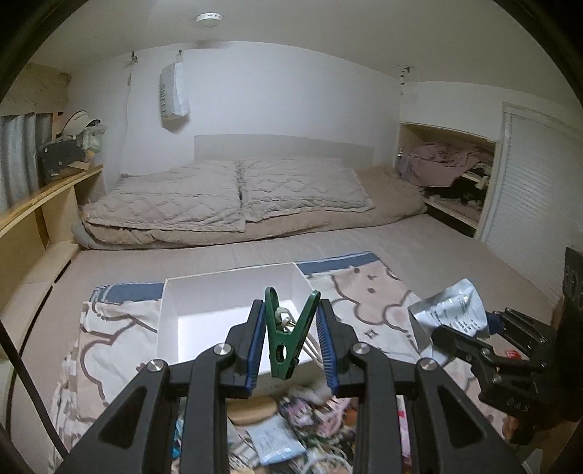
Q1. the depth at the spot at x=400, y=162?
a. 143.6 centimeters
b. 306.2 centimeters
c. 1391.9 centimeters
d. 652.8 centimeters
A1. a. 143.6 centimeters

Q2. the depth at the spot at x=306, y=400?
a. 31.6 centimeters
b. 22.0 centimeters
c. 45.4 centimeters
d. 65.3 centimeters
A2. a. 31.6 centimeters

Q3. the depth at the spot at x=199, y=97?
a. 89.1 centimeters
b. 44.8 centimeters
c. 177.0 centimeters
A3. a. 89.1 centimeters

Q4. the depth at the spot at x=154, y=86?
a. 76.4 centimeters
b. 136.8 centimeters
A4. a. 76.4 centimeters

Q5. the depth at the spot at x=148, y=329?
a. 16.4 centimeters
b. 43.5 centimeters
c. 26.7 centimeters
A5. b. 43.5 centimeters

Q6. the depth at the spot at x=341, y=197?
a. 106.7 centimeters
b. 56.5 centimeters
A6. a. 106.7 centimeters

